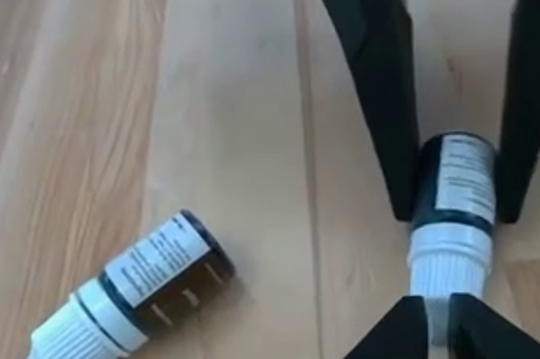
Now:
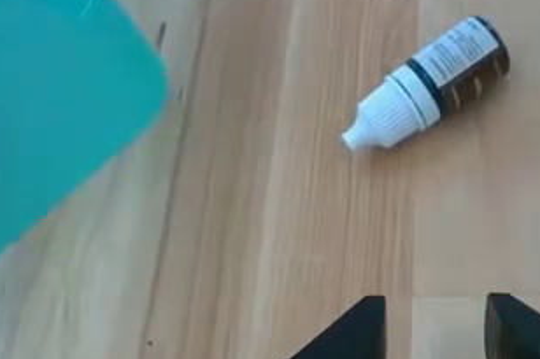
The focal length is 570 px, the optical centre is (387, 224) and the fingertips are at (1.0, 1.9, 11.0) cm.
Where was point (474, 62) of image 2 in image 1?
[179, 272]
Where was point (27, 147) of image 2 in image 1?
out of view
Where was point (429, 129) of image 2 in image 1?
[136, 353]
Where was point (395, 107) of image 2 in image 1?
[76, 337]
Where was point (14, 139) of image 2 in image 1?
out of view
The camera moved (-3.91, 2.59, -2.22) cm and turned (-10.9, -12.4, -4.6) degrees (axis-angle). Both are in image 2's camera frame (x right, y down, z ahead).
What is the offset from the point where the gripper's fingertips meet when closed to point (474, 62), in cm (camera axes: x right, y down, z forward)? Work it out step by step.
Same point in image 1: (179, 272)
Lens distortion: small
Corrected for the turn = (179, 272) rotated by (10.9, 12.4, 4.6) degrees = (311, 152)
Parallax in x = 311 - 474 = -163 px
Pixels from centre = 311 - 387 = -76 px
Depth = (focal length · move right - pixels from centre · move ahead) / parallax = (570 · (-3.91) - (-76) · (-2.22)) / (-163) = (-2228.7 - 168.72) / (-163) = -2397.42 / (-163) = 14.7 cm
Right of the camera = (x - centre x) · depth / focal length = (474 - 387) · 14.7 / 570 = 2.2 cm
Down from the camera = (y - centre y) · depth / focal length = (62 - 224) · 14.7 / 570 = -4.2 cm
Offset = (right, down, depth) - fingertips = (2.2, -4.2, 14.7) - (1.0, 1.9, 11.0) = (1.2, -6.1, 3.7) cm
Between the fingers? no
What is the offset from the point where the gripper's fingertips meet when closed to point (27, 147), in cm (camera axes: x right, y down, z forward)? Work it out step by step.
Same point in image 1: out of view, so can't triangulate
Depth by eye ≈ 16.1 cm
Right of the camera = (x - centre x) · depth / focal length = (27 - 387) · 16.1 / 570 = -10.2 cm
Down from the camera = (y - centre y) · depth / focal length = (147 - 224) · 16.1 / 570 = -2.2 cm
Offset = (right, down, depth) - fingertips = (-10.2, -2.2, 16.1) - (1.0, 1.9, 11.0) = (-11.2, -4.1, 5.1) cm
Between the fingers? no
